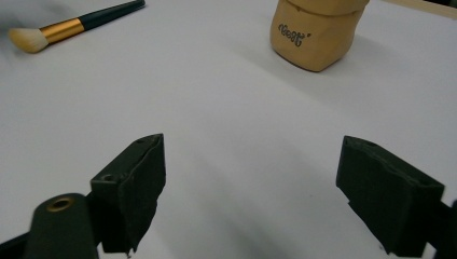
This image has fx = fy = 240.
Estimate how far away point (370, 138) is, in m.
0.185
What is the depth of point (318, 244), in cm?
14.0
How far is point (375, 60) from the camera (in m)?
0.246
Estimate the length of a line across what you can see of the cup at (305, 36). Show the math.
Actual size ≈ 8.1 cm
Edge pixels: (269, 36), (354, 36)
Size in pixels = 354 − 269 = 85 px
